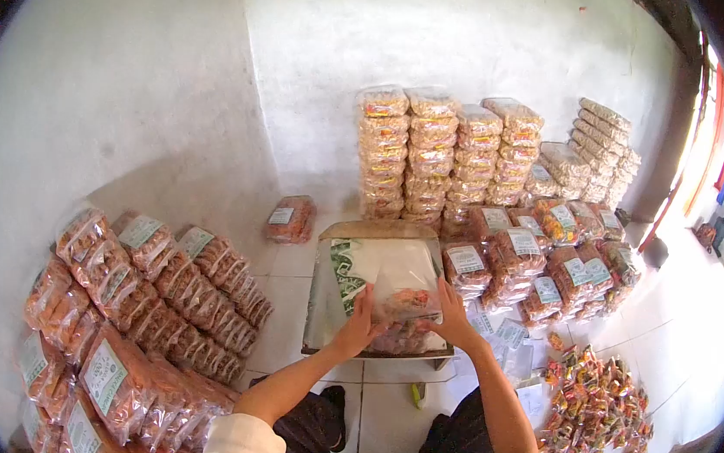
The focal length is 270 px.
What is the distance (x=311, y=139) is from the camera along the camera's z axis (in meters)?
1.077

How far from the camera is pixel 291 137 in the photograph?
1079 mm

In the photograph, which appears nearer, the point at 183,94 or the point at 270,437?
the point at 270,437

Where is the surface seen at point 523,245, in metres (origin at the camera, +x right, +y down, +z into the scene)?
(0.488, 0.050, 0.693)

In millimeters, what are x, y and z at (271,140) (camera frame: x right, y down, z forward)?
(-384, -375, 1060)

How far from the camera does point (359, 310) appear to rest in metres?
0.505

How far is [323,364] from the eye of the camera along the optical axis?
0.389 metres

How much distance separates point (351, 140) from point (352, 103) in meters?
0.165

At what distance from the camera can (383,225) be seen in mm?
844

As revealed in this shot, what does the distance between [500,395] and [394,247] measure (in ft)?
1.937

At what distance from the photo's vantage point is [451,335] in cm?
40.2

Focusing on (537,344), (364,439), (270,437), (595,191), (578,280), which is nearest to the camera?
(270,437)

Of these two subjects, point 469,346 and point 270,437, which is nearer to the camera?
point 270,437

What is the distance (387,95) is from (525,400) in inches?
42.22

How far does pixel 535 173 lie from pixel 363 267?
2.651ft

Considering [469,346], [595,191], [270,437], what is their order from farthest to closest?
[595,191], [469,346], [270,437]

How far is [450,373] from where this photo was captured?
70.3 cm

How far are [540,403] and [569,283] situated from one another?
1.315 feet

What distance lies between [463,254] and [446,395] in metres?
0.442

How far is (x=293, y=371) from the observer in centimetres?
34.4

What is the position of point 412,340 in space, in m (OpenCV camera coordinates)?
(0.116, 0.253, 0.549)

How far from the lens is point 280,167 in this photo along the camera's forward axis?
1163 millimetres

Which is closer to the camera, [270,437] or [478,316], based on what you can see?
[270,437]
